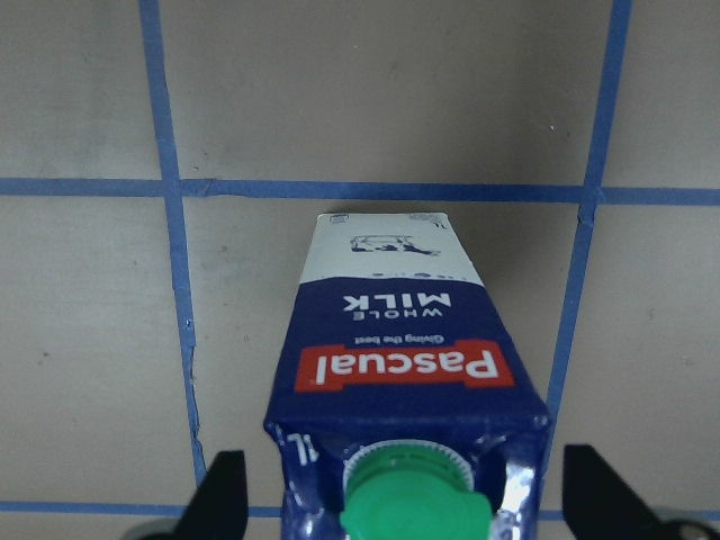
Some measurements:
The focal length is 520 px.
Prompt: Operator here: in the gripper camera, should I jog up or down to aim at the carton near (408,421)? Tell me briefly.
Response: The gripper should go up.

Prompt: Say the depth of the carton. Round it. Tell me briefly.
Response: Looks like 13 cm.

